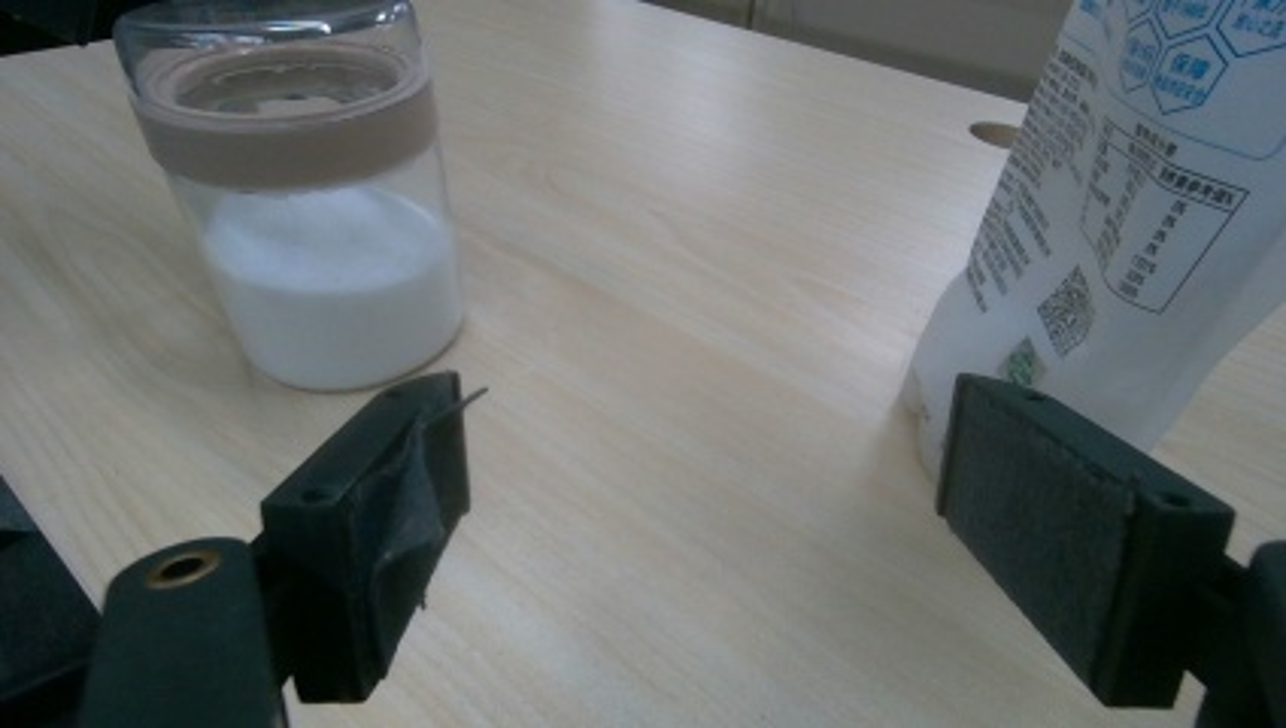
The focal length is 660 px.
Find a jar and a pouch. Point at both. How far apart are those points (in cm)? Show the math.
Jar: at (304, 195), depth ≈ 17.6 cm
Pouch: at (1132, 213), depth ≈ 13.5 cm
Difference across the image ≈ 19.3 cm
Depth difference = 17.6 - 13.5 = 4.1 cm
Total distance = sqrt(difference across the image^2 + depth difference^2) = sqrt(19.3^2 + 4.1^2) = 19.7 cm
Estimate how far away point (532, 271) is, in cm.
27.9
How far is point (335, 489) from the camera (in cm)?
6.7
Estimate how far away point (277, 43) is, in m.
0.167
